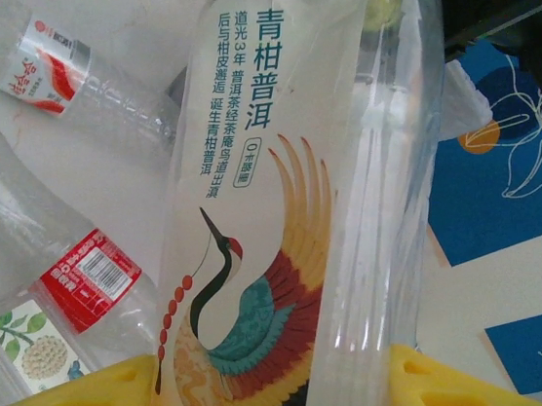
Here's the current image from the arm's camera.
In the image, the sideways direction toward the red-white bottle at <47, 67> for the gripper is left.
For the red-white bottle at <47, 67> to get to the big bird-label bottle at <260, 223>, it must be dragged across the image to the right.
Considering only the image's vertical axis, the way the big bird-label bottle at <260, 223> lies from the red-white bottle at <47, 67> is down.
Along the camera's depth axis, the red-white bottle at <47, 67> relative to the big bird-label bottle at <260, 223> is farther.
